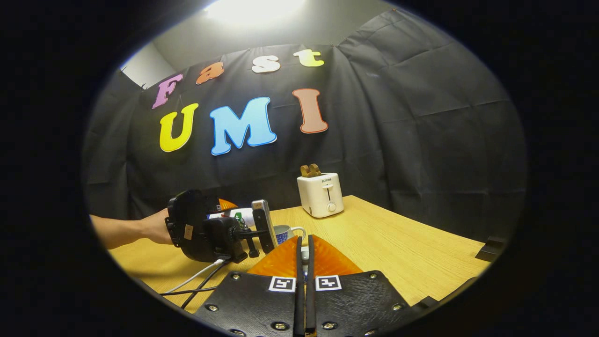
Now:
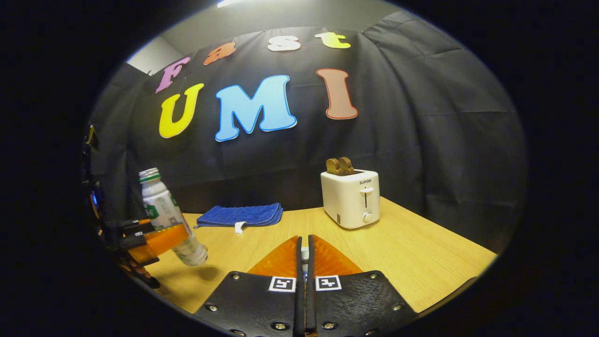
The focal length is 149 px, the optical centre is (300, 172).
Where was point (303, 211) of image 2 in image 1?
[286, 209]
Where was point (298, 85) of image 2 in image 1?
[277, 105]
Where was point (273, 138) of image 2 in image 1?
[259, 151]
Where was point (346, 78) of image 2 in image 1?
[318, 96]
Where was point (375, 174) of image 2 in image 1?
[335, 174]
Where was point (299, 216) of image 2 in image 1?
[282, 212]
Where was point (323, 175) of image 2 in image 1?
[298, 179]
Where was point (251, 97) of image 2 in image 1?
[239, 117]
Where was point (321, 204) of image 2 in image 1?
[300, 203]
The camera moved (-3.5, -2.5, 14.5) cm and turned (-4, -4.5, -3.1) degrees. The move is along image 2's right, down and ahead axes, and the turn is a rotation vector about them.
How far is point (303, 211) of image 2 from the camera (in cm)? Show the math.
In image 1: (286, 209)
Lens distortion: too large to triangulate
Estimated depth ≈ 58.5 cm
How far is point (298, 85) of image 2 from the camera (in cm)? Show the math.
In image 1: (277, 105)
Lens distortion: too large to triangulate
Estimated depth ≈ 58.2 cm
